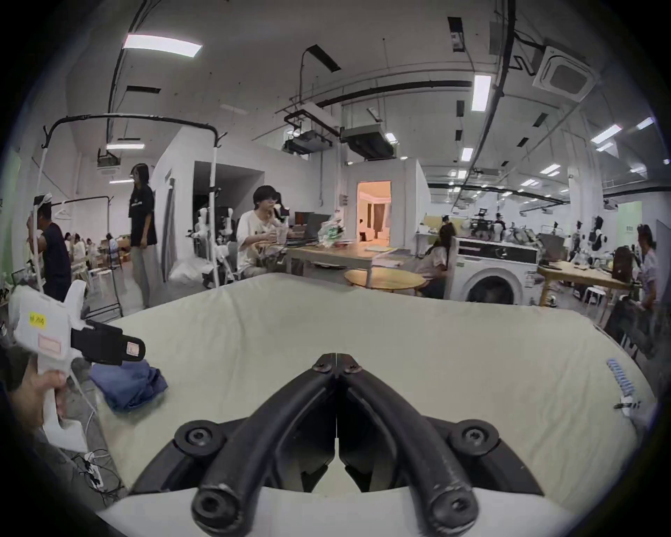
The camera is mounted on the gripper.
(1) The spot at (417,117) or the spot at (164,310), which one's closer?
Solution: The spot at (164,310).
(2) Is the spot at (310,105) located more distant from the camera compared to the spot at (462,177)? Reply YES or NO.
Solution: NO.
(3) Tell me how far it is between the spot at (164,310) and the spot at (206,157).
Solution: 4.01 m.
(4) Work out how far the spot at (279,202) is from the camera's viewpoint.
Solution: 3.58 m.
